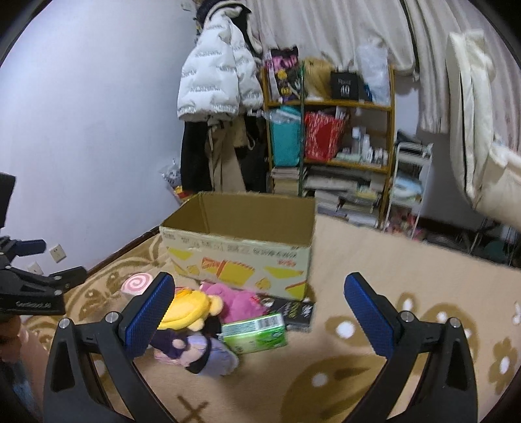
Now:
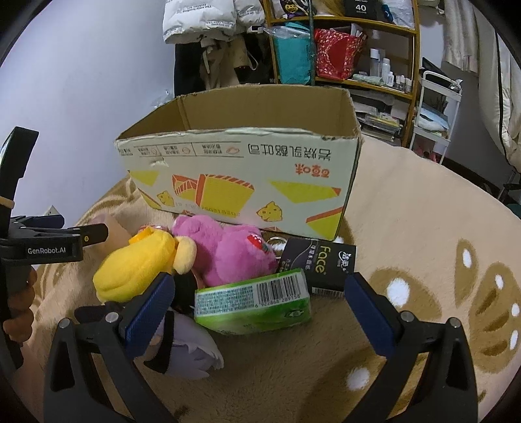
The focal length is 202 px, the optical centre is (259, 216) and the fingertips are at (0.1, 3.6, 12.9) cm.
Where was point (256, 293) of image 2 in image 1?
[256, 324]
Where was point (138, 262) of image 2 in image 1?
[190, 308]
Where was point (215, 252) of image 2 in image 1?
[231, 305]
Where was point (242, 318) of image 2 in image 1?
[248, 337]
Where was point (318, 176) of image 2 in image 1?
[289, 266]
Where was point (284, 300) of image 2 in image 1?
[271, 327]
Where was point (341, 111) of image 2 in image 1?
[308, 222]
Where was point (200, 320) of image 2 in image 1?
[225, 339]
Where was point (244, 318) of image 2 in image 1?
[250, 336]
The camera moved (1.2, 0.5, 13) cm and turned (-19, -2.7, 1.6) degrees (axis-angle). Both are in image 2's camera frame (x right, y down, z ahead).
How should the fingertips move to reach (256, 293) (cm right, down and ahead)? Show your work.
In image 1: (256, 324)
Lens distortion: too large to triangulate
Depth: about 11.8 cm
Right of the camera: about -0.2 cm
Down from the camera: about 4.7 cm
From the fingertips = (right, down, depth) - fingertips = (-0.2, 4.7, 11.8) - (0.1, 3.6, 12.9) = (-0.3, 1.1, -1.1) cm
If I closed now, would that point be between the fingertips? yes
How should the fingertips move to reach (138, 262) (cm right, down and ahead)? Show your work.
In image 1: (190, 308)
Lens distortion: too large to triangulate
Depth: about 11.5 cm
Right of the camera: about -8.1 cm
Down from the camera: about 3.1 cm
From the fingertips = (right, down, depth) - fingertips = (-8.1, 3.1, 11.5) - (0.1, 3.6, 12.9) = (-8.2, -0.5, -1.4) cm
If I closed now, would that point be between the fingertips? no
